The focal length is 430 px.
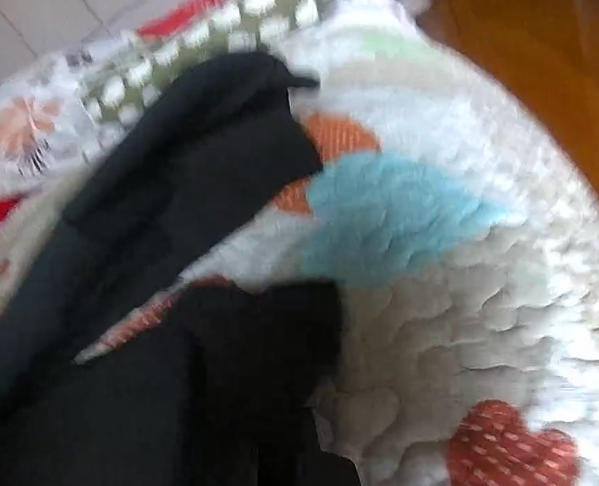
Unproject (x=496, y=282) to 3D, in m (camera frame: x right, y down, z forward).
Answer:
(0.077, 0.013, 0.154)

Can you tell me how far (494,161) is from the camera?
0.217m

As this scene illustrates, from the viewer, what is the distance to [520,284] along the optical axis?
0.495 ft

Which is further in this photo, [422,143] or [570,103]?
[570,103]

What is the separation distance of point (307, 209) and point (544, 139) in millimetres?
220

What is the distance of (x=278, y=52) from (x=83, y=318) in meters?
0.397

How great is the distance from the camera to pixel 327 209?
0.211 m

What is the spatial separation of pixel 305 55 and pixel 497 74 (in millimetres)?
1195

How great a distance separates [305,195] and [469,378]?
0.130 metres

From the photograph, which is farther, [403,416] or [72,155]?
[72,155]

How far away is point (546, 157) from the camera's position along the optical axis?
260 millimetres

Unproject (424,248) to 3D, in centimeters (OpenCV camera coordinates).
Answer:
(5.3, 0.1, 17.5)

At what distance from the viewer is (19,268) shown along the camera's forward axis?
430 mm

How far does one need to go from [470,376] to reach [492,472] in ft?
0.111

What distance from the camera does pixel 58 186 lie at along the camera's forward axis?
1.900 feet

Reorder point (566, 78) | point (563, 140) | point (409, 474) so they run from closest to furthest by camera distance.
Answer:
1. point (409, 474)
2. point (563, 140)
3. point (566, 78)

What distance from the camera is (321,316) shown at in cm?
16.5

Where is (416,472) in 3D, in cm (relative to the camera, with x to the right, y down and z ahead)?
(3.7, 6.8, 11.3)

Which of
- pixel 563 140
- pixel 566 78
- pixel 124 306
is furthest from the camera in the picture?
pixel 566 78

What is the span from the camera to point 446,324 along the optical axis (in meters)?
0.147

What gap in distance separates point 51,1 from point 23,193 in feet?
5.660

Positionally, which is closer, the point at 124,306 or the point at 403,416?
the point at 403,416

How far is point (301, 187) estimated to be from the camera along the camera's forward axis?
230mm
